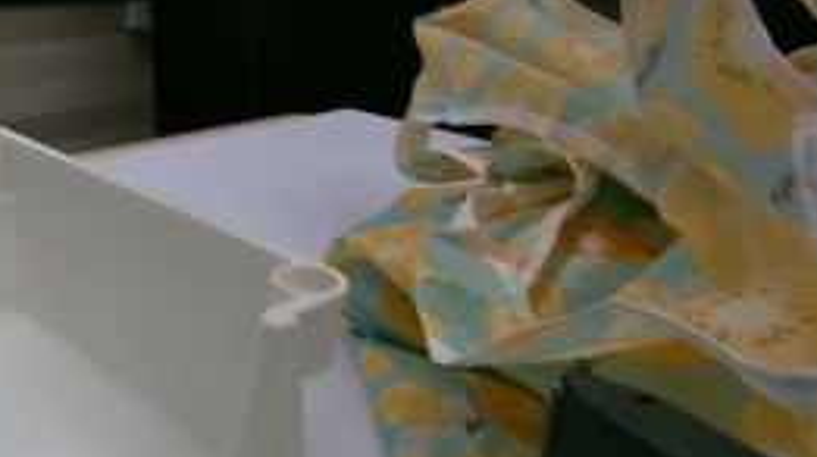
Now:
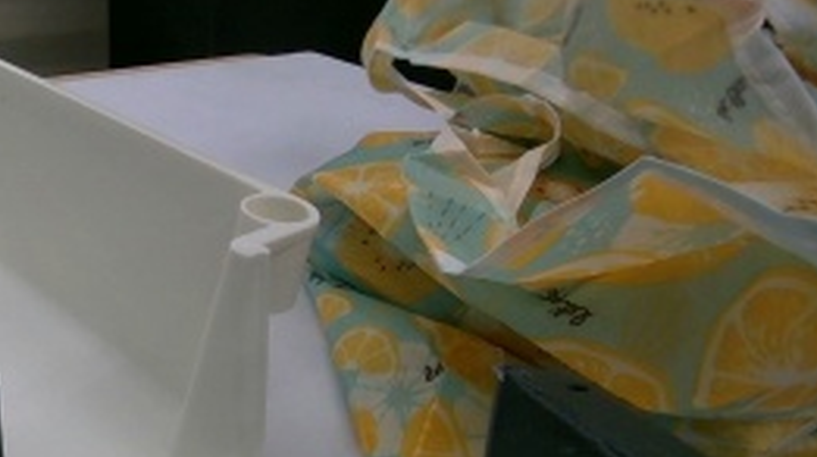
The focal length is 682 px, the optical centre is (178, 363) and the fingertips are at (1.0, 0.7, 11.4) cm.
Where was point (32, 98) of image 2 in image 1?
[80, 182]
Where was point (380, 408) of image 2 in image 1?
out of view
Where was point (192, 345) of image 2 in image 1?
[234, 408]
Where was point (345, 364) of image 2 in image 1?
[388, 420]
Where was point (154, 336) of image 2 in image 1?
[198, 400]
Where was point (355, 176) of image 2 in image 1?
[386, 239]
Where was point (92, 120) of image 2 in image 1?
[134, 201]
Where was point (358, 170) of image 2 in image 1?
[390, 233]
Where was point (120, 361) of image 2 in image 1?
[165, 426]
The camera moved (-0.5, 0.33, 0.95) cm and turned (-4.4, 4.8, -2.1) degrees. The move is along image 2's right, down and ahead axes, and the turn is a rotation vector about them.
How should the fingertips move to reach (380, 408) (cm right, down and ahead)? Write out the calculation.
Match in image 1: out of view, so can't triangulate
Estimated depth ~ 21.4 cm
Right of the camera = (x - centre x) * depth / focal length = (380 - 178) * 21.4 / 682 = 6.3 cm
Down from the camera = (y - centre y) * depth / focal length = (408 - 363) * 21.4 / 682 = 1.4 cm
Offset = (right, down, depth) - fingertips = (6.3, 1.4, 21.4) - (1.0, 0.7, 11.4) = (5.3, 0.7, 10.0) cm
Would closing now pinch that exact spot? no
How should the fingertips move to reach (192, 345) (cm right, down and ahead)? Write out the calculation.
Match in image 1: (234, 408)
Lens distortion: small
Corrected for the turn = (234, 408) rotated by (4.4, -4.8, 2.1) degrees = (176, 356)
Shift in x = 176 - 192 = -16 px
Pixels from centre = 176 - 178 = -2 px
Depth = (focal length * move right - pixels from centre * move ahead) / shift = (682 * (-0.5) - (-2) * 0.95) / (-16) = (-341 - (-1.9)) / (-16) = -339.1 / (-16) = 21.2 cm
Right of the camera = (x - centre x) * depth / focal length = (192 - 178) * 21.2 / 682 = 0.4 cm
Down from the camera = (y - centre y) * depth / focal length = (345 - 363) * 21.2 / 682 = -0.6 cm
Offset = (right, down, depth) - fingertips = (0.4, -0.6, 21.2) - (1.0, 0.7, 11.4) = (-0.6, -1.3, 9.8) cm
Would closing now pinch that exact spot? no
